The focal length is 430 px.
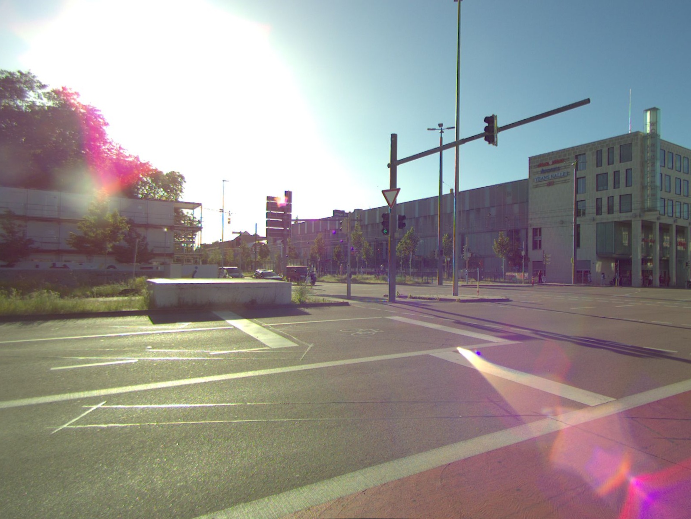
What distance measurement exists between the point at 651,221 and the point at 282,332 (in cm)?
6985

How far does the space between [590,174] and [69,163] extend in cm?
7266

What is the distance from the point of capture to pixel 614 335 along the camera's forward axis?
864 cm

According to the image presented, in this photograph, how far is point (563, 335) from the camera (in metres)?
8.53

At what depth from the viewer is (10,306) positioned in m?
10.5

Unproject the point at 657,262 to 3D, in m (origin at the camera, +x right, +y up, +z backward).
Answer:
(54.73, -0.46, -71.25)

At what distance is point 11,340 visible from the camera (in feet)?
24.7

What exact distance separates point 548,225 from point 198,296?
68122mm

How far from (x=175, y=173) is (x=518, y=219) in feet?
190

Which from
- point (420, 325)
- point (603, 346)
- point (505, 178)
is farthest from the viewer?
point (505, 178)

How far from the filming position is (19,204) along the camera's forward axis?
40993 mm

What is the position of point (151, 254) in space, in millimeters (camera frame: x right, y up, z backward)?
(-18629, 471, -42299)

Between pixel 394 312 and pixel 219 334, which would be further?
pixel 394 312

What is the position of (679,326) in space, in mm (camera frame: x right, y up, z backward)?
(8285, -1584, -10023)

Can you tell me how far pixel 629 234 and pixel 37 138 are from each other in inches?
2903

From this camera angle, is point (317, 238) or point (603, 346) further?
point (317, 238)

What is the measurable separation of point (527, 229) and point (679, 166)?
24571 mm

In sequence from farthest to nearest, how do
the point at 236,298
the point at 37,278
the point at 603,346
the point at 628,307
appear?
the point at 37,278
the point at 628,307
the point at 236,298
the point at 603,346

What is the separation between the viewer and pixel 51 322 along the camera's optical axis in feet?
31.2

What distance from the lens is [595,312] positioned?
12776mm

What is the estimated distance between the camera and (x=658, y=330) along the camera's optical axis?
924 centimetres

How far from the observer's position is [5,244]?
1492 inches

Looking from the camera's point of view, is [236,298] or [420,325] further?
[236,298]
